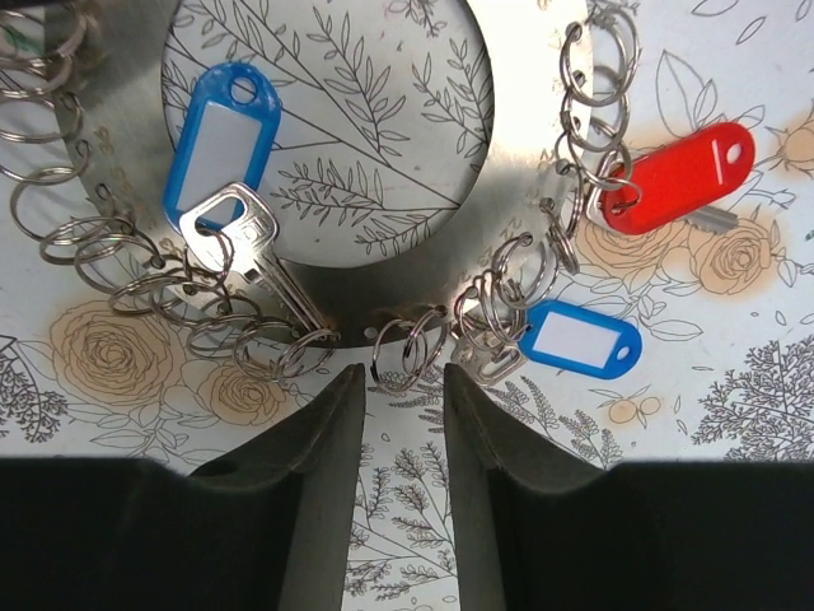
Would shifting the red tag at (696, 171) a little to the left in the picture bring it closer to the silver key at (252, 234) there? Return JSON. Answer: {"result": "yes"}
In a left-right flipped copy of this picture, which side would the blue-tagged key at (572, 337) be on relative to the silver key at (252, 234), right or left? Return JSON. Answer: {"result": "left"}
In top-left-origin pixel coordinates, is the y of the blue-tagged key at (572, 337) minus the y of the red tag at (696, 171) negative or positive? Return JSON. Answer: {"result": "positive"}
Suppose the red tag at (696, 171) is to be moved into the blue-tagged key at (572, 337)'s column of the photo. Is the needed shift toward the left? Return JSON. Answer: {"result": "yes"}
Reading the image from its top edge downward, does the blue-tagged key at (572, 337) come before the silver key at (252, 234)? Return JSON. Answer: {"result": "no"}
